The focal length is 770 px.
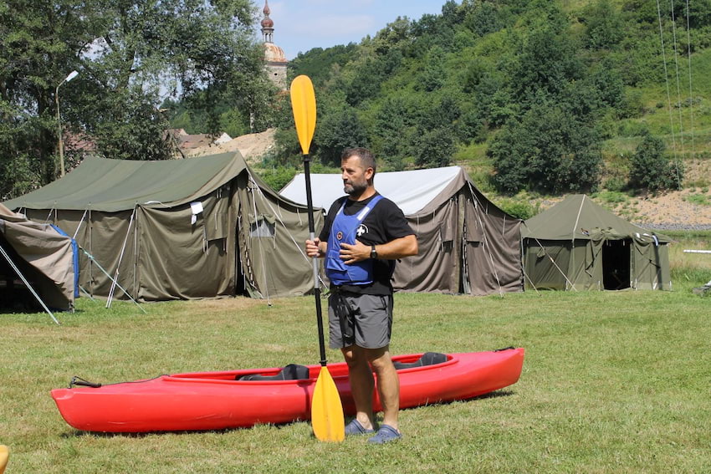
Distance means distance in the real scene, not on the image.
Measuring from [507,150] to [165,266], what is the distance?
3734 centimetres

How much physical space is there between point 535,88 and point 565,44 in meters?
5.81

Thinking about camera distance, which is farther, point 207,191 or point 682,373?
point 207,191

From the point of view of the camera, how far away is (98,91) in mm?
26297

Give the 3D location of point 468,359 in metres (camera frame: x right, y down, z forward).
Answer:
(0.82, 0.90, 5.66)

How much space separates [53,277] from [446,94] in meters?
61.5

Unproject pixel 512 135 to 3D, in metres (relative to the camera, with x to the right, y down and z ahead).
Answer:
(9.83, -6.40, 48.44)

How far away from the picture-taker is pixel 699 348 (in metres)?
7.93

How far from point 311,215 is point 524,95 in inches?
2301

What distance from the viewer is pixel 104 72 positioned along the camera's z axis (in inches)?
1021

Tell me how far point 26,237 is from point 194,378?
6237 millimetres

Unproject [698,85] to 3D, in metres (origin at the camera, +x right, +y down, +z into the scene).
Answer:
(25.47, -11.23, 57.31)

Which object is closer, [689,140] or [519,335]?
[519,335]

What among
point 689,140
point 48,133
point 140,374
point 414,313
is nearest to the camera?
point 140,374

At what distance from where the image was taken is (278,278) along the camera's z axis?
46.9ft

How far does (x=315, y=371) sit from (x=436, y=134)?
48.8 meters

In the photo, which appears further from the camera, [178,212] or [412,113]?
[412,113]

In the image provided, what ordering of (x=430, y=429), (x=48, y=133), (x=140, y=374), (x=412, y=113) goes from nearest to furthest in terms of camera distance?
1. (x=430, y=429)
2. (x=140, y=374)
3. (x=48, y=133)
4. (x=412, y=113)

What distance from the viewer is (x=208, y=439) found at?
4.59 m

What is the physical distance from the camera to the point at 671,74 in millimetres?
59656

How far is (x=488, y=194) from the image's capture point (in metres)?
47.9

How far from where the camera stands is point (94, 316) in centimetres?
1072

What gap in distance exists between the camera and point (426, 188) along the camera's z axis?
16344 millimetres
